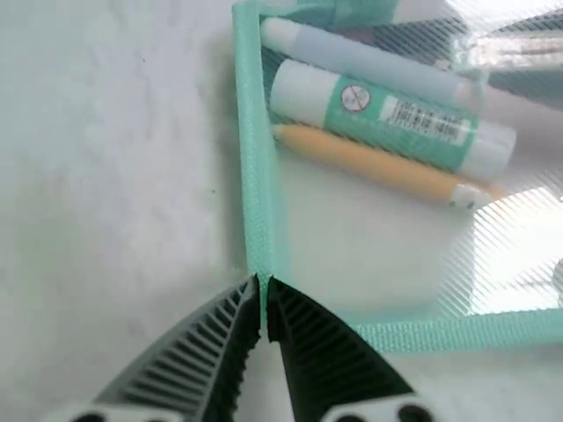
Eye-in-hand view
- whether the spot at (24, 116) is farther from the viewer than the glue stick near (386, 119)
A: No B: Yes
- B
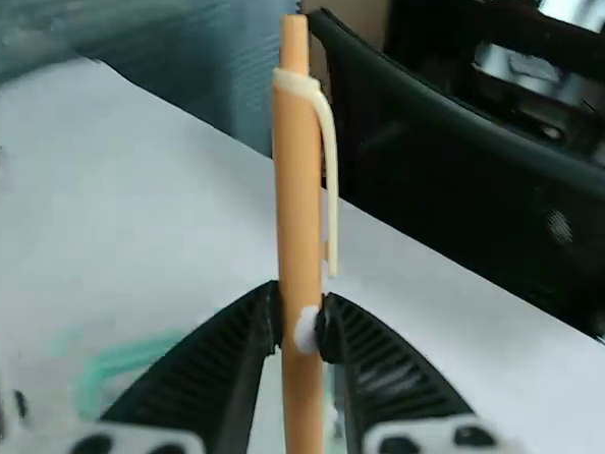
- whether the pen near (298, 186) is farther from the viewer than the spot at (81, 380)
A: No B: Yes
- A
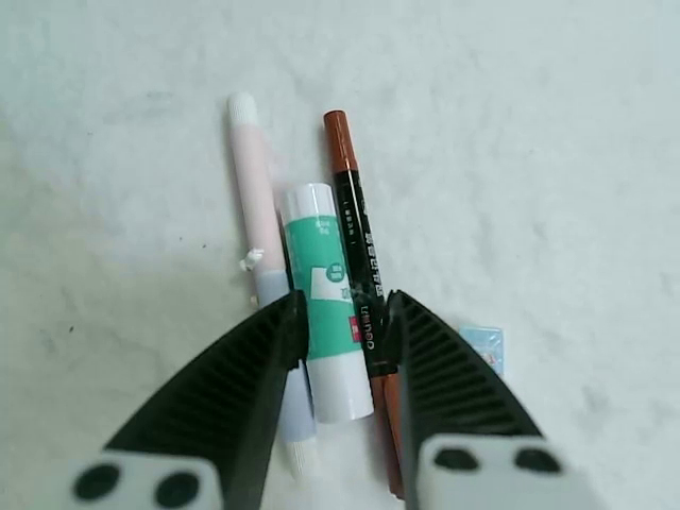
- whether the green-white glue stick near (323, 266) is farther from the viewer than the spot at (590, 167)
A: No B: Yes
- A
